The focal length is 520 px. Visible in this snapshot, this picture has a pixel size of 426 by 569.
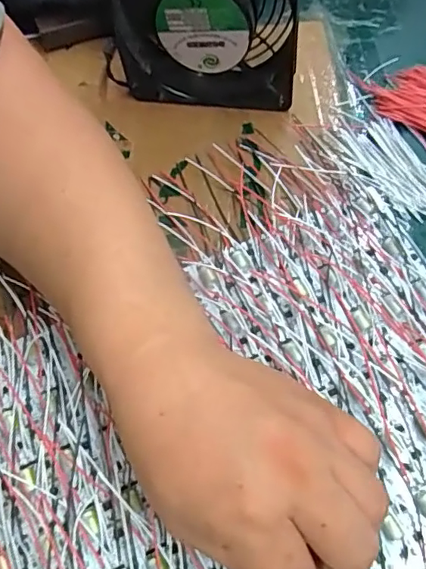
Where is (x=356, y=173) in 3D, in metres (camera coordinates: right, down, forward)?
(0.099, -0.074, 0.352)

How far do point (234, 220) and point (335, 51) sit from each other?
0.600 ft

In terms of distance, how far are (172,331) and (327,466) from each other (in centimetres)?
8.9

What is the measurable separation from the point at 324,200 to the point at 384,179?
5.2cm

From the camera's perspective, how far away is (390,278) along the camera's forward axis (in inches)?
12.18

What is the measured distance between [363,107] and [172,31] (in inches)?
5.72

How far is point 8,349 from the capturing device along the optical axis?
1.017 feet

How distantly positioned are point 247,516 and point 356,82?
0.341 metres

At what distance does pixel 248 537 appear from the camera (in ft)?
0.592

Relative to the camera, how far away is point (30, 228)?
0.270 meters

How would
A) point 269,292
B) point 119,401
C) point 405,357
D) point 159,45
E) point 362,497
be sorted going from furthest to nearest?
point 159,45, point 269,292, point 405,357, point 119,401, point 362,497

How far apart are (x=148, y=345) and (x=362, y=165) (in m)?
0.218

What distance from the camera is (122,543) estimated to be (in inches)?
10.15

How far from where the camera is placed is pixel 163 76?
39.7 centimetres

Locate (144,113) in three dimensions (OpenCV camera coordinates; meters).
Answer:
(-0.048, -0.126, 0.411)

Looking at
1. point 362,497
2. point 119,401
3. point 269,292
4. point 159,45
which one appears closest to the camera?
point 362,497

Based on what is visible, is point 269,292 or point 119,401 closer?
point 119,401

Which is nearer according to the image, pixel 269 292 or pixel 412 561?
pixel 412 561

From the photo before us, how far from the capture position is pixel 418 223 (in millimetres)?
339

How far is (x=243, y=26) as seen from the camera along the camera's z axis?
339 mm

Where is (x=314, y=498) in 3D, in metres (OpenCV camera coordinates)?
(0.039, 0.082, 0.186)

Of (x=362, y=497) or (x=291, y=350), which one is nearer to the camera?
(x=362, y=497)

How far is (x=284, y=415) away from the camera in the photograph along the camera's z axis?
202 millimetres
